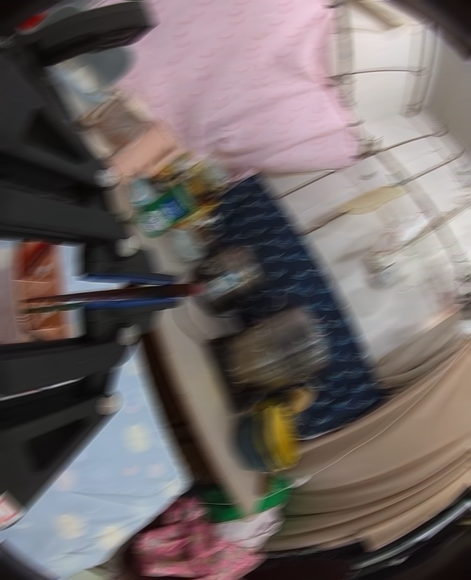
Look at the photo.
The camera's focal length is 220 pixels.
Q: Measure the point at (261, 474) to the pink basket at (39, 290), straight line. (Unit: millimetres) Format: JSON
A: {"result_mm": 869}
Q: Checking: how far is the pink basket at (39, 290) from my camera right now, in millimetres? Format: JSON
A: {"result_mm": 221}
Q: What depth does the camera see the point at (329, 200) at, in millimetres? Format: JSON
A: {"result_mm": 1147}
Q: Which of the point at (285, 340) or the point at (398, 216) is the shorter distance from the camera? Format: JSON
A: {"result": "point at (285, 340)"}
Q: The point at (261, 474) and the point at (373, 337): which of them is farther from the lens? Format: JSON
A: {"result": "point at (373, 337)"}
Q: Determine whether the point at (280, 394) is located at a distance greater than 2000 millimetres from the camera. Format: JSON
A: {"result": false}
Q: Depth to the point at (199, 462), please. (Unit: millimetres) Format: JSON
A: {"result_mm": 609}
